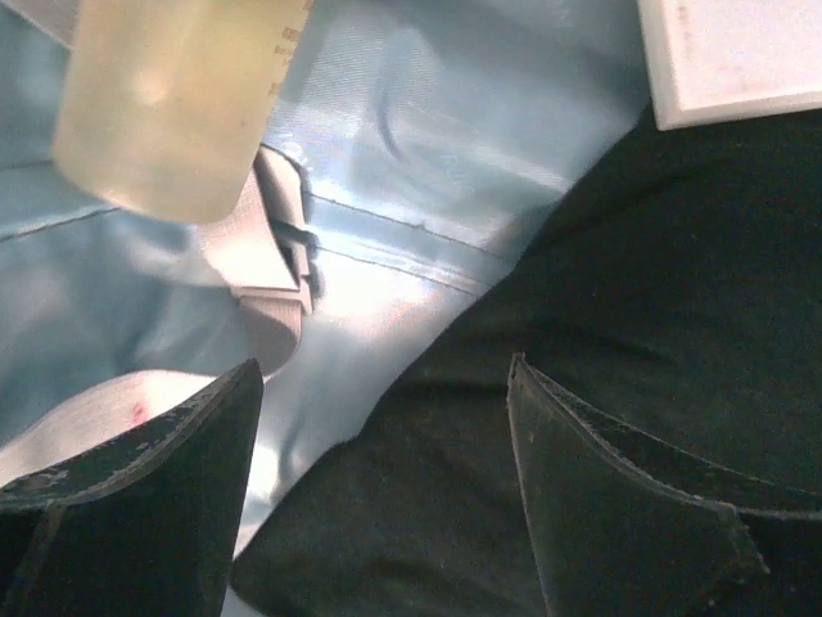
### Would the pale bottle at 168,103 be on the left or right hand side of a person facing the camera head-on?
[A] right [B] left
[A] right

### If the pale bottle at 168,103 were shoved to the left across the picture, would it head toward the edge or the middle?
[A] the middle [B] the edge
[B] the edge

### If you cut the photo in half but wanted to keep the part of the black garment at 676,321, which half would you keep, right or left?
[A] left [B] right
[B] right

